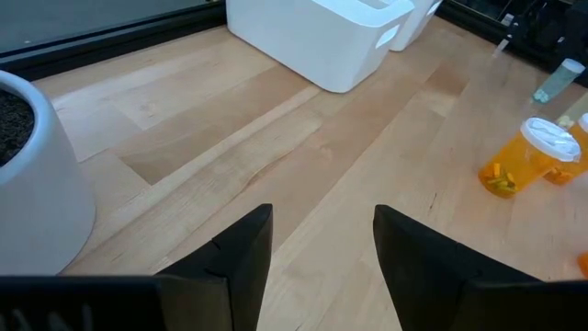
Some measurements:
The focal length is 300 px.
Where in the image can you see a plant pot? (37, 184)
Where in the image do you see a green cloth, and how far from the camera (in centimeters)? I can't spot any green cloth.
